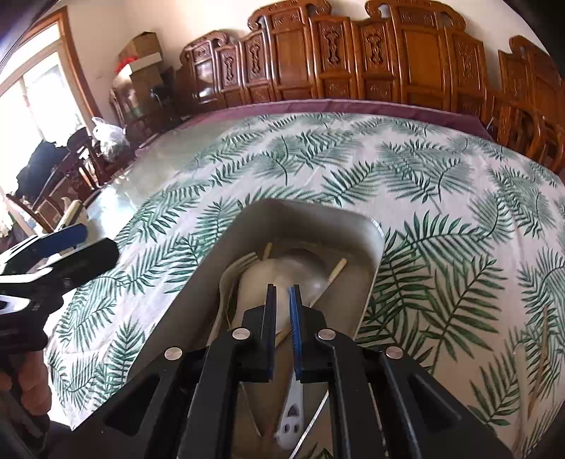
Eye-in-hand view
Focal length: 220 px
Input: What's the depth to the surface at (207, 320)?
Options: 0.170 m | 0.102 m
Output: 0.170 m
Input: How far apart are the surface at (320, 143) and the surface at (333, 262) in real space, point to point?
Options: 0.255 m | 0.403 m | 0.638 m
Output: 0.255 m
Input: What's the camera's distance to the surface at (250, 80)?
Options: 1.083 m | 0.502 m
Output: 1.083 m
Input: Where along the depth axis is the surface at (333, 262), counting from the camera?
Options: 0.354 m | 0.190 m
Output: 0.190 m
